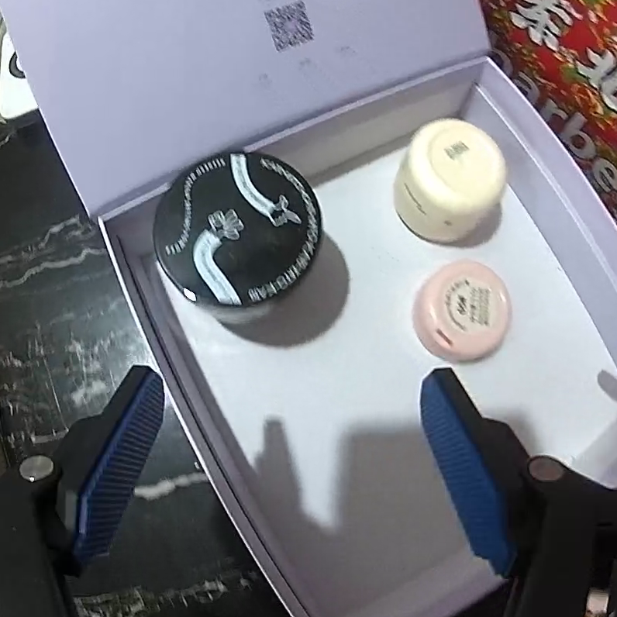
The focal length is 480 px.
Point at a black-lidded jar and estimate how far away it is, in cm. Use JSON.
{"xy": [237, 225], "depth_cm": 18.4}
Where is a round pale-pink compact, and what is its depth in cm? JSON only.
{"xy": [461, 316], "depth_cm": 21.8}
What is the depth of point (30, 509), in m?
0.061
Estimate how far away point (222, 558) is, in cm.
19.8
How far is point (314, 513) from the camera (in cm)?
20.5
